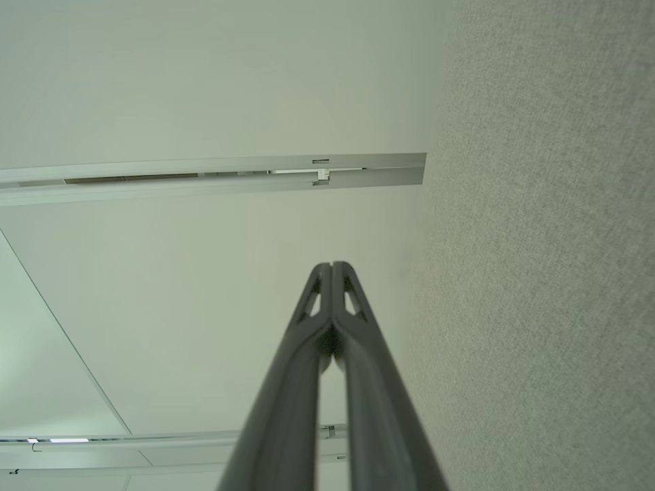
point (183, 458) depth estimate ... 139.4 cm
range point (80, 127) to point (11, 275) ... 50.1 cm
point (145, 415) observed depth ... 123.0 cm
